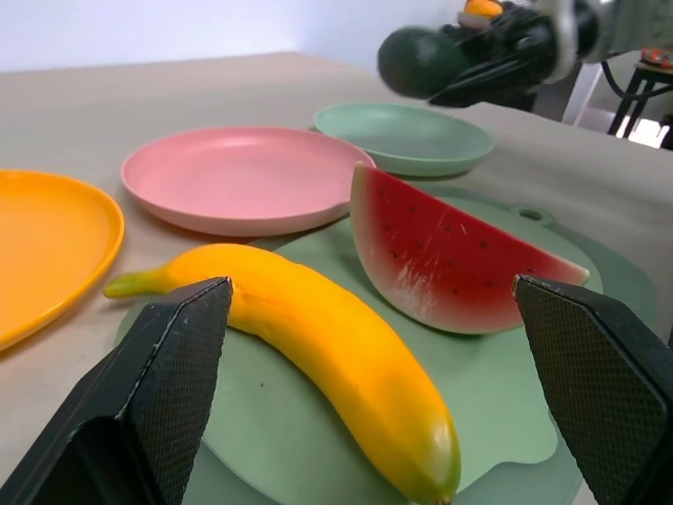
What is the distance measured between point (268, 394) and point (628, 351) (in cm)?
10.9

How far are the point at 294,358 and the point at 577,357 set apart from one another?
0.304 ft

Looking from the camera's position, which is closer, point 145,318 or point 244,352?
point 145,318

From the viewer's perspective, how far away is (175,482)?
65mm

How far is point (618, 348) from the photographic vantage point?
63 mm

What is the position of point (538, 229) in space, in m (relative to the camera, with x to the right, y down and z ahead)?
(0.131, -0.016, 0.267)

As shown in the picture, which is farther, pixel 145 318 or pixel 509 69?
pixel 509 69

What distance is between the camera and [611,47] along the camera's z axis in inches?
9.29

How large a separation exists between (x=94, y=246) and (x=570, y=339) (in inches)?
8.32

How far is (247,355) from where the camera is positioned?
0.507ft

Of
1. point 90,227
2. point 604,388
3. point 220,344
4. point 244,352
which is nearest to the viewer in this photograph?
point 604,388

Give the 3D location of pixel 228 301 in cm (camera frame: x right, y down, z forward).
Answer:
(-2.5, 1.1, 9.8)

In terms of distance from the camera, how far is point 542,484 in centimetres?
9.0

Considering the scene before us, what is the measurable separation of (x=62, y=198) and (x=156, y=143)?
79mm

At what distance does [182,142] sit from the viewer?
31.8 cm

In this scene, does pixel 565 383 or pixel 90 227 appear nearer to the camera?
pixel 565 383

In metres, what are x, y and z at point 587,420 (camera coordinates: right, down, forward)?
(0.042, 0.028, 0.069)

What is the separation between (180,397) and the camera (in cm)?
6.7

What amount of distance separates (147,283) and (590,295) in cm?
15.1

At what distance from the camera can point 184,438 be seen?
6.8 cm

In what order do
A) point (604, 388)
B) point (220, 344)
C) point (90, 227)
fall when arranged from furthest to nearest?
point (90, 227), point (220, 344), point (604, 388)

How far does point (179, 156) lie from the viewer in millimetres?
312
